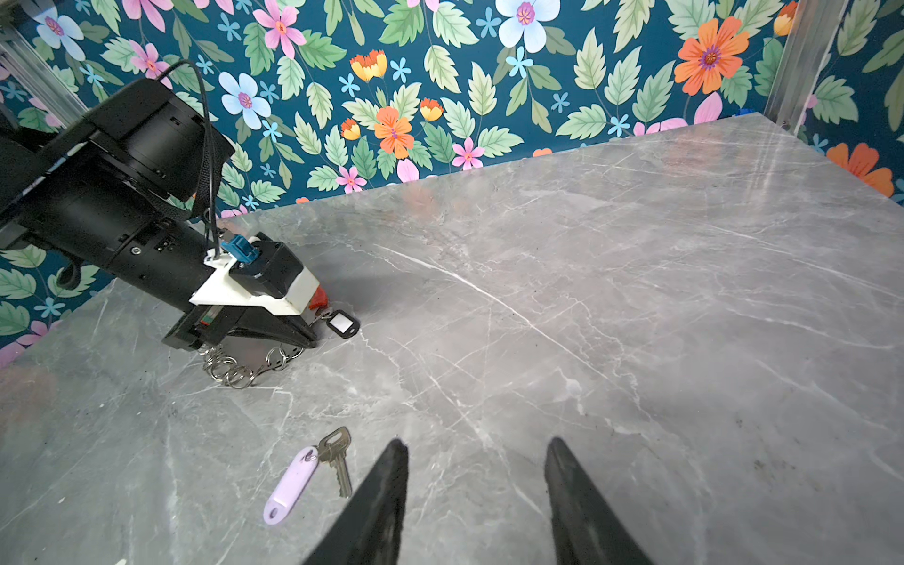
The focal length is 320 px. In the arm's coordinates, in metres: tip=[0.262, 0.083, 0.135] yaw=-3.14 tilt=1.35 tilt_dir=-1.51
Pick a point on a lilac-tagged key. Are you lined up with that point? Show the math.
Lilac-tagged key: pixel (299, 472)
Going straight down, the gripper lands at: (534, 557)
Error right in the picture ≈ -0.169 m
Error up in the picture ≈ 0.055 m
Picture right, in the arm's axes = (cos(yaw), sin(yaw)) = (cos(-3.14), sin(-3.14)) = (-1.000, -0.002)
Picture up, in the arm's axes = (-sin(yaw), cos(yaw)) = (0.002, -1.000)
Move = error right × picture right + error up × picture up = -0.169 × (-1.000, -0.002) + 0.055 × (0.002, -1.000) = (0.169, -0.055) m
Target = tip + move = (0.262, 0.083) + (0.169, -0.055) = (0.431, 0.028) m
Distance to move = √(0.169² + (-0.055)²) = 0.178 m
Lined up (within 0.02 m)? 0.178 ≥ 0.02, so no
